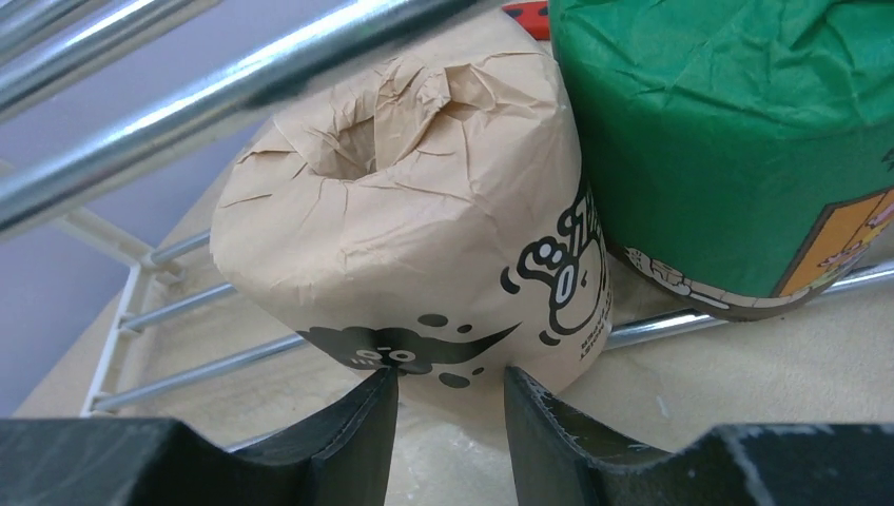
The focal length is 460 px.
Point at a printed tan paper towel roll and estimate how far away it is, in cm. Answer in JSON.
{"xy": [408, 237], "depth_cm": 9.9}
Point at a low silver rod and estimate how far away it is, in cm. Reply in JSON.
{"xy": [362, 34], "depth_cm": 6.5}
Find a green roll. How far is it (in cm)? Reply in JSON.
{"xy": [731, 92], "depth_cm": 9.4}
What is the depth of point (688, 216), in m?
0.130
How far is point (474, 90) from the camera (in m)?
0.112
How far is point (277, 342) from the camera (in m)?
0.291
